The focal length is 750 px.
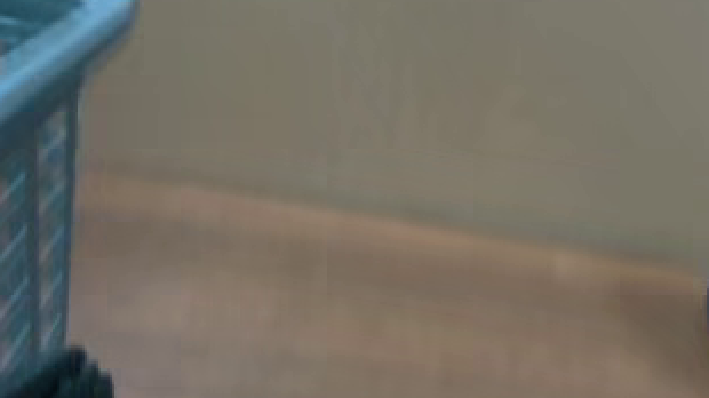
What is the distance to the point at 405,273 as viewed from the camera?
2.097ft

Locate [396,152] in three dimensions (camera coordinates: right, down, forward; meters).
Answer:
(0.041, -0.044, 0.695)

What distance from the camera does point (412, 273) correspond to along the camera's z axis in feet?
2.098

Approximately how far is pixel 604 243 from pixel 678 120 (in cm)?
14.2

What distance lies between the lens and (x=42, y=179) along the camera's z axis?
298 mm

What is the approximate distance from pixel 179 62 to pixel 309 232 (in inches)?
7.64

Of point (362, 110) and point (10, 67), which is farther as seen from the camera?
point (362, 110)

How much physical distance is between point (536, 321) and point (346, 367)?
161 millimetres

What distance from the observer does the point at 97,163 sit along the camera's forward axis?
2.485ft

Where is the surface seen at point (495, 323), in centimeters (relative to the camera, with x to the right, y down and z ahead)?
(11.2, 9.8, 58.9)

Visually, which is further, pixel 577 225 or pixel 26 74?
pixel 577 225

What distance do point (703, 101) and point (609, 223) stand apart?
0.478ft

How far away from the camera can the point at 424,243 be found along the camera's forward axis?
679 mm

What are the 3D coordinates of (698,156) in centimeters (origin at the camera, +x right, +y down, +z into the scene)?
(31.1, -3.7, 63.3)

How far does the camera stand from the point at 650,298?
627 mm

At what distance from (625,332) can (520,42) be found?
25.8 centimetres

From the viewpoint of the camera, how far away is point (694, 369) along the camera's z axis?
0.553 meters

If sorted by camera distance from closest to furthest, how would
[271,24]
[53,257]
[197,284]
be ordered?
1. [53,257]
2. [197,284]
3. [271,24]

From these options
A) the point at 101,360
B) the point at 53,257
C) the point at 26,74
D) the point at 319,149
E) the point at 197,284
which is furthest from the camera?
the point at 319,149

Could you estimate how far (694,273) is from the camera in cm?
66.6

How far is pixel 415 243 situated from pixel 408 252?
15mm

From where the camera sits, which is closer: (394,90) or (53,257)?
(53,257)

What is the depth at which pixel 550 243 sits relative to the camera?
69.2 centimetres
